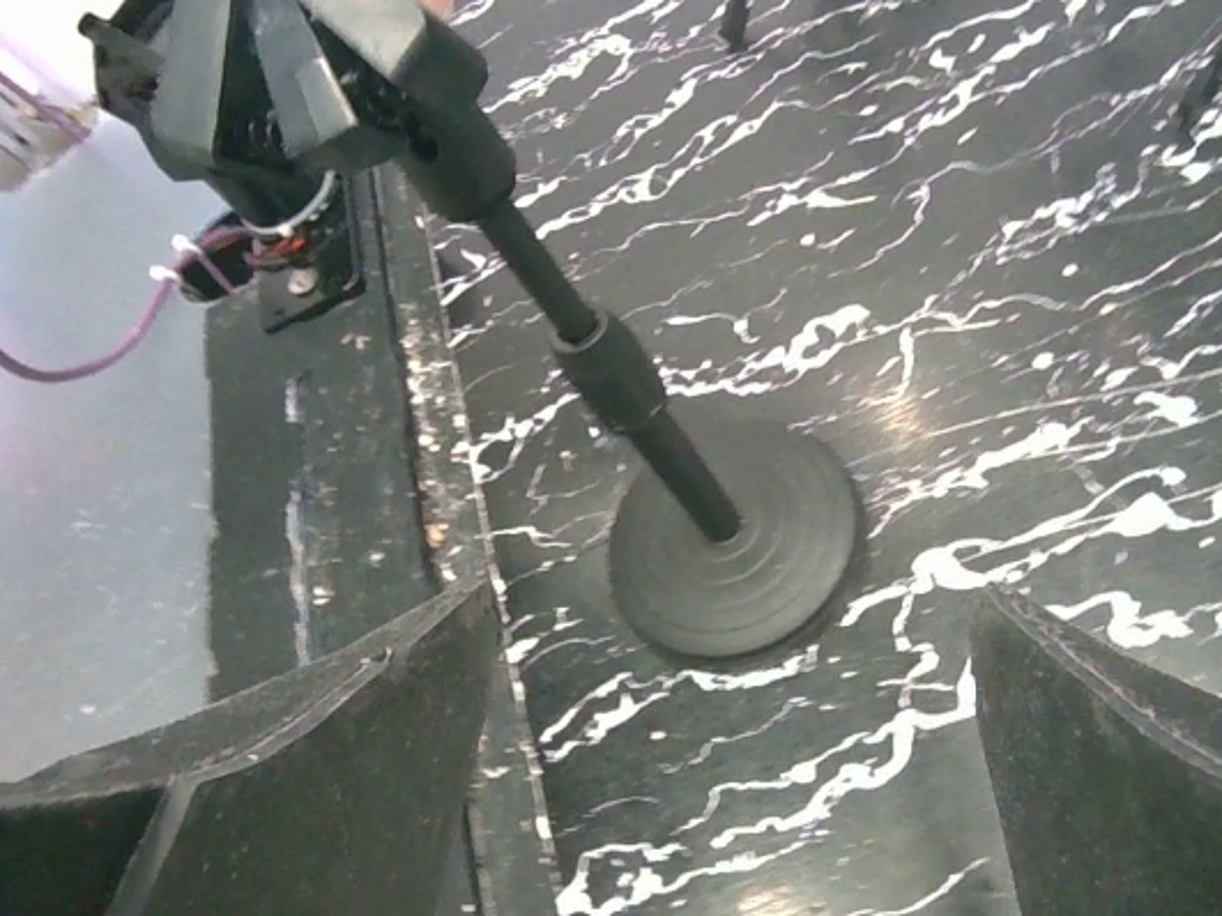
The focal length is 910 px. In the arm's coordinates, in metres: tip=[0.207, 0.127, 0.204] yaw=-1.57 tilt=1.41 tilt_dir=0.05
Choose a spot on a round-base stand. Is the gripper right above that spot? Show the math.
Round-base stand: pixel (703, 599)
Spot straight below the gripper: (897, 823)
Gap right in the picture ≈ -0.066 m
Gap up in the picture ≈ 0.085 m
Picture right, in the arm's axes = (cos(yaw), sin(yaw)) = (cos(-1.57), sin(-1.57)) = (0.001, -1.000)
Picture up, in the arm's axes = (-sin(yaw), cos(yaw)) = (1.000, 0.001)
Move = gap right × picture right + gap up × picture up = -0.066 × (0.001, -1.000) + 0.085 × (1.000, 0.001) = (0.085, 0.066) m
Target = tip + move = (0.207, 0.127) + (0.085, 0.066) = (0.292, 0.193) m
Length of the move = √(0.085² + 0.066²) = 0.108 m
Lined up (within 0.02 m)? 0.108 ≥ 0.02, so no
